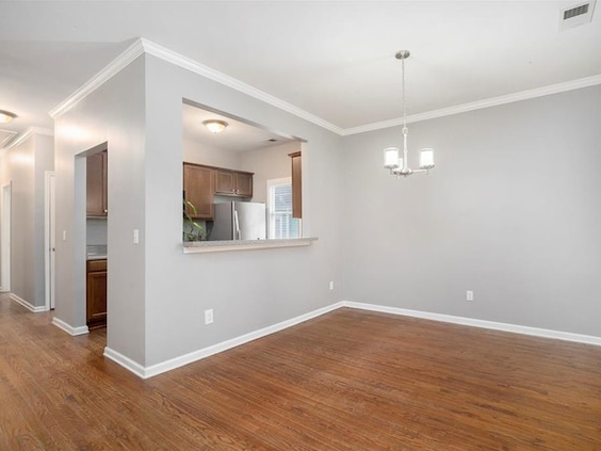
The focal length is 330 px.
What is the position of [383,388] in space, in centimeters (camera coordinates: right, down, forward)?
(63, 125, 248)

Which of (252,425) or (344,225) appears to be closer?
(252,425)

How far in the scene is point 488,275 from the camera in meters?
3.90

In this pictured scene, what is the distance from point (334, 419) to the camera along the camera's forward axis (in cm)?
209

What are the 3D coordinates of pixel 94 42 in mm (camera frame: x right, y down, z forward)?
(-1670, -1489, 2712)

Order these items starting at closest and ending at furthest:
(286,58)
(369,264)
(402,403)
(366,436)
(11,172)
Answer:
(366,436) < (402,403) < (286,58) < (369,264) < (11,172)

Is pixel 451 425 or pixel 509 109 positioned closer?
pixel 451 425

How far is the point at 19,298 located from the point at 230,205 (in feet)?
12.7

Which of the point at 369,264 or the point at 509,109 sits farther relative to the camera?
the point at 369,264

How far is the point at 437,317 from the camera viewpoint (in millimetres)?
4266

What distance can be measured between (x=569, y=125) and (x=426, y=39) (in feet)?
6.74

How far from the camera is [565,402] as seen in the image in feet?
7.28

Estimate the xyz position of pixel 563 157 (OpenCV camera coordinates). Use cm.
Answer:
(286, -74, 346)

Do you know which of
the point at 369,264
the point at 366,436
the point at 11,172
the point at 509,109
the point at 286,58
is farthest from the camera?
the point at 11,172

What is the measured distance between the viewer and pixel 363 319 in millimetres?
4393

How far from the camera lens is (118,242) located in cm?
305

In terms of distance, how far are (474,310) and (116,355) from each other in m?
3.97

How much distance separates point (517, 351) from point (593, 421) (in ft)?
3.94

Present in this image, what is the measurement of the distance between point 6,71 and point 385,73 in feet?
12.0

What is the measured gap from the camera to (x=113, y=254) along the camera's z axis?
3.11 metres

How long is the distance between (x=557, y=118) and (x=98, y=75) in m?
4.81

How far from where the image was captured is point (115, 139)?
3102 millimetres

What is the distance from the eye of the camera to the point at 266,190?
21.1ft
